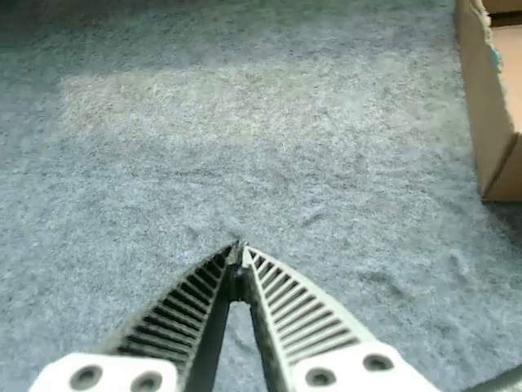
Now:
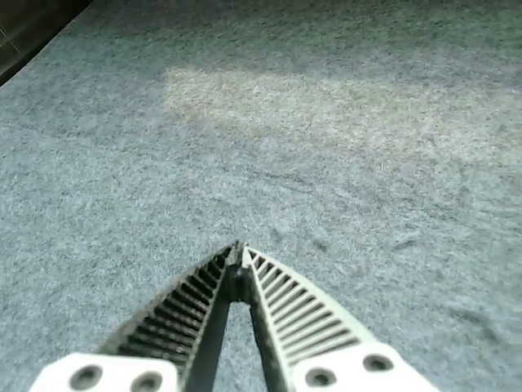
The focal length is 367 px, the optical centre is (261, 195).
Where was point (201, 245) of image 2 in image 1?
[120, 257]
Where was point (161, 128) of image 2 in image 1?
[63, 143]
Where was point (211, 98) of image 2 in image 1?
[111, 103]
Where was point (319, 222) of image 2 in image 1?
[232, 212]
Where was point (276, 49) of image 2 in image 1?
[170, 42]
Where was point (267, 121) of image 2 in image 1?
[170, 118]
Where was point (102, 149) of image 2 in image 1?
[3, 175]
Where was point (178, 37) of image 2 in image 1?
[68, 43]
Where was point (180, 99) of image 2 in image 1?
[79, 108]
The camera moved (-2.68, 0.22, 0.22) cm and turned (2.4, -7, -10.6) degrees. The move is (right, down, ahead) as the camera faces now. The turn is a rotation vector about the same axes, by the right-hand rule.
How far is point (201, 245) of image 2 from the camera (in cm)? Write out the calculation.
In image 1: (120, 257)
Lens distortion: small
Corrected for the turn = (120, 257) rotated by (-2.4, 7, 10.6) degrees = (159, 248)
Disparity in x = 159 - 201 = -42 px
Pixels from centre = 159 - 261 = -102 px
Depth = (focal length × move right - pixels from centre × move ahead) / disparity = (367 × (-2.68) - (-102) × 0.22) / (-42) = (-983.56 - (-22.44)) / (-42) = -961.12 / (-42) = 22.9 cm
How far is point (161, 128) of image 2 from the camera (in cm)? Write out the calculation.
In image 1: (63, 143)
Lens distortion: small
Corrected for the turn = (63, 143) rotated by (-2.4, 7, 10.6) degrees = (129, 132)
Disparity in x = 129 - 161 = -32 px
Pixels from centre = 129 - 261 = -132 px
Depth = (focal length × move right - pixels from centre × move ahead) / disparity = (367 × (-2.68) - (-132) × 0.22) / (-32) = (-983.56 - (-29.04)) / (-32) = -954.52 / (-32) = 29.8 cm
